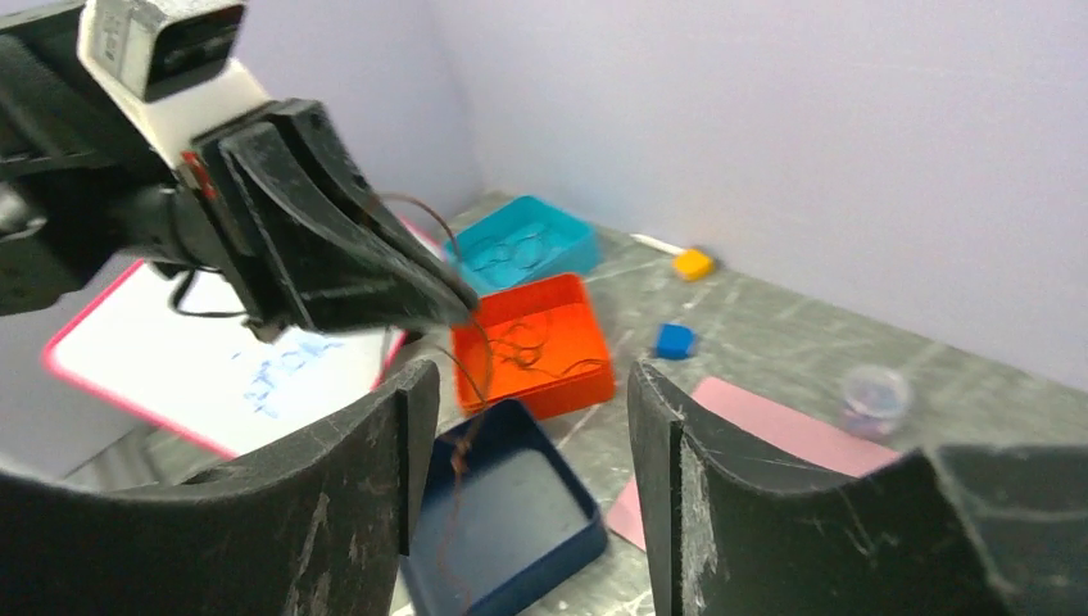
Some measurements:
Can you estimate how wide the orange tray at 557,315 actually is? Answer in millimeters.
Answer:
198 millimeters.
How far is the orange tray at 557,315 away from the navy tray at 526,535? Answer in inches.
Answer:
12.5 inches.
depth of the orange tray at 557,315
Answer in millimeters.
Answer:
789 millimeters.
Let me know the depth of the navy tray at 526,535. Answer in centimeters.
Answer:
56.0 centimeters.
